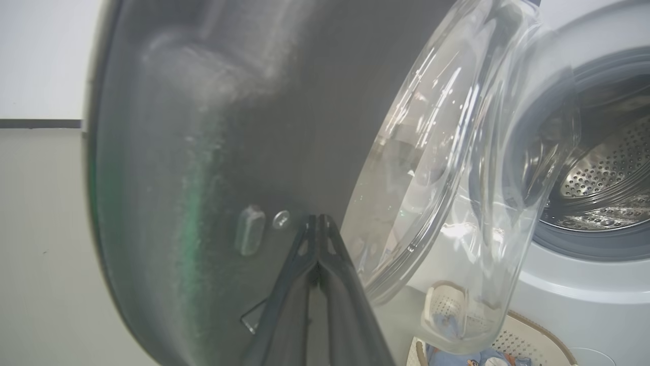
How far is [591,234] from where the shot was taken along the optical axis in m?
0.39

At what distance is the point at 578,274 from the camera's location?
0.41 m

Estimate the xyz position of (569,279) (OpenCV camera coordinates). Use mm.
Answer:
(432, 181, 421)

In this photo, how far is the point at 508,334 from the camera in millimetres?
494

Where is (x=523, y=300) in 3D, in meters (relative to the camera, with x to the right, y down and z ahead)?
(0.384, 0.238, 0.469)

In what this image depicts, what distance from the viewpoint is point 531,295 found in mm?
457

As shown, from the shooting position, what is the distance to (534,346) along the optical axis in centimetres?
47.1

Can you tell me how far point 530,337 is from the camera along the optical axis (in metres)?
0.47

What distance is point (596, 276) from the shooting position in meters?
0.40

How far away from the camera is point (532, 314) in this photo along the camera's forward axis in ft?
1.53

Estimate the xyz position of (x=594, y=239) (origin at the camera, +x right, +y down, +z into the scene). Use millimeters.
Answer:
(444, 103, 390)

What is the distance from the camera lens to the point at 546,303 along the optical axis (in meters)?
0.45
